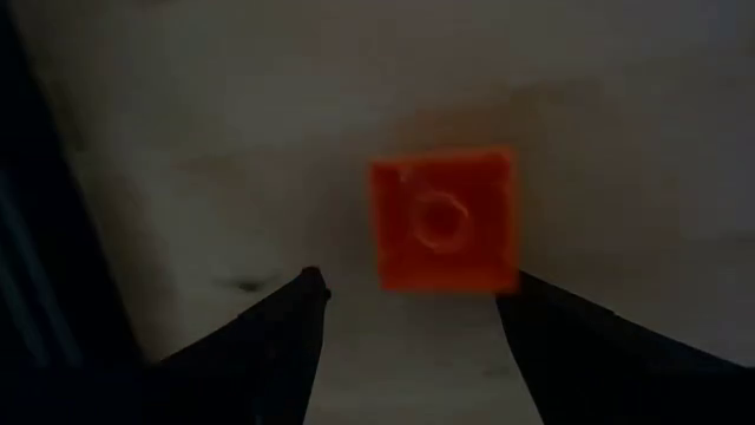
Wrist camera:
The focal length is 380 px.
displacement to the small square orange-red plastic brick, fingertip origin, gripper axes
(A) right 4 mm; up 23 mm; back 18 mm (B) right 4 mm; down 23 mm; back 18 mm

(A)

